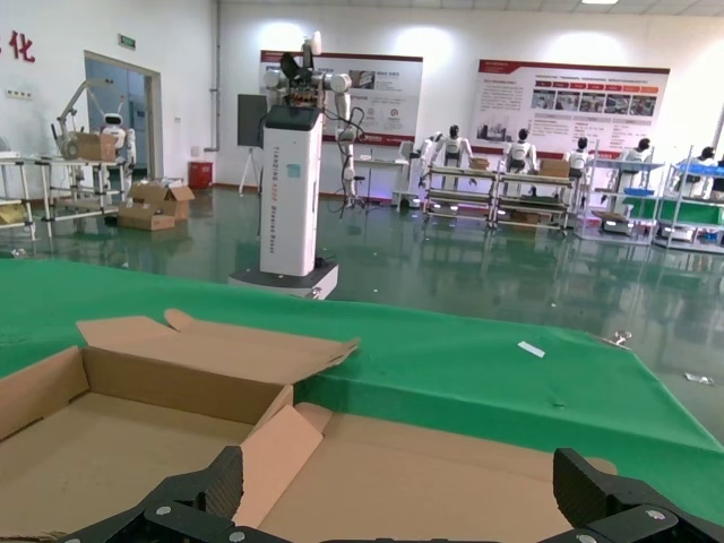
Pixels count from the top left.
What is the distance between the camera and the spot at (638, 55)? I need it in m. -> 5.720 meters
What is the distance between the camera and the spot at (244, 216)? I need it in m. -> 5.487 meters
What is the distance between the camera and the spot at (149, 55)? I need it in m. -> 5.759 meters
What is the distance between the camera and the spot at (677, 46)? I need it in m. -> 5.630 meters
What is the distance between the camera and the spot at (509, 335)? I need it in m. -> 0.720 meters
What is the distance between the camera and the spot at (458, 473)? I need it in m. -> 0.404 meters
